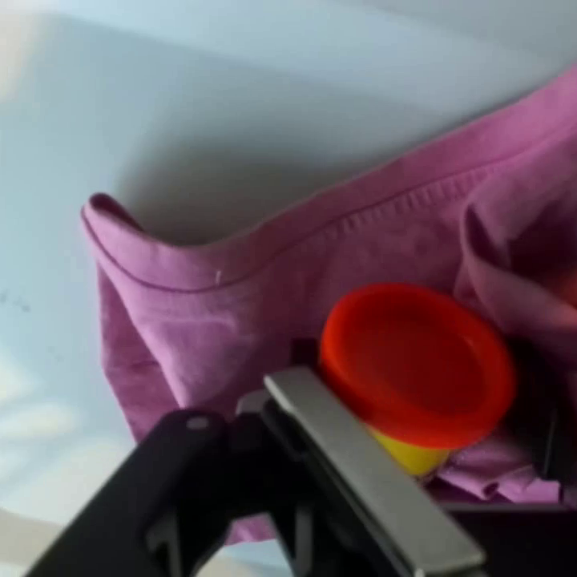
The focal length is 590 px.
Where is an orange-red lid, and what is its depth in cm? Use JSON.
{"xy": [417, 369], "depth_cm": 13.0}
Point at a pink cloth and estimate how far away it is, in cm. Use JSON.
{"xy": [513, 217], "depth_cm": 14.0}
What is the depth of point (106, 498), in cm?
8.9
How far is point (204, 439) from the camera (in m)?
0.11
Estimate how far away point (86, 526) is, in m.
0.08
